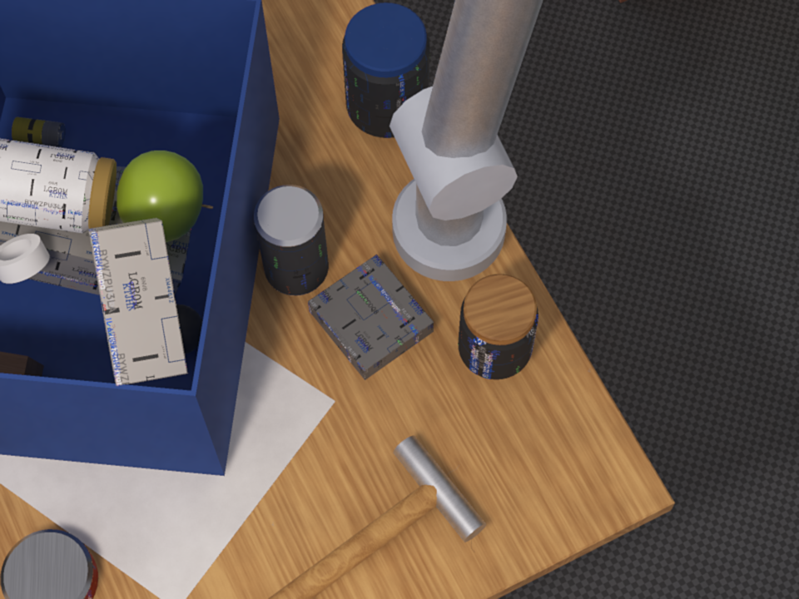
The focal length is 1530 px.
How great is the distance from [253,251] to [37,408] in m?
0.292

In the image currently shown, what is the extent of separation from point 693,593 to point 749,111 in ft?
2.536

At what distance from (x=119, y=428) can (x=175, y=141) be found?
0.378m

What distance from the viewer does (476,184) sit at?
4.588 feet

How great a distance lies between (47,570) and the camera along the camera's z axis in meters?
1.405

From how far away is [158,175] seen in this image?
137.2 centimetres

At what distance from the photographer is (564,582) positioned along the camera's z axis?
2.089 metres

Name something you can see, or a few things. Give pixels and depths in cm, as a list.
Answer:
- hammer (392,522): 143.1 cm

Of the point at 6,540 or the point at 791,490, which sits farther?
the point at 791,490

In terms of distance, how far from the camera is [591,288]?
226.9cm

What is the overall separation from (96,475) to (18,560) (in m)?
0.114

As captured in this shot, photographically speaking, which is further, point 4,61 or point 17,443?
point 4,61

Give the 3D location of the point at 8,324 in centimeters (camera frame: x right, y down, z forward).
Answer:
(-39.2, 2.5, 153.9)

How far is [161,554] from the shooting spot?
1.445 m

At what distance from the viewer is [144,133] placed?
5.344ft

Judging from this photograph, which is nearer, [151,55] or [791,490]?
[151,55]

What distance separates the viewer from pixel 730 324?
2244 mm

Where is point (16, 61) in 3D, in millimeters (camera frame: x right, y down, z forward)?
(-394, -245, 1578)
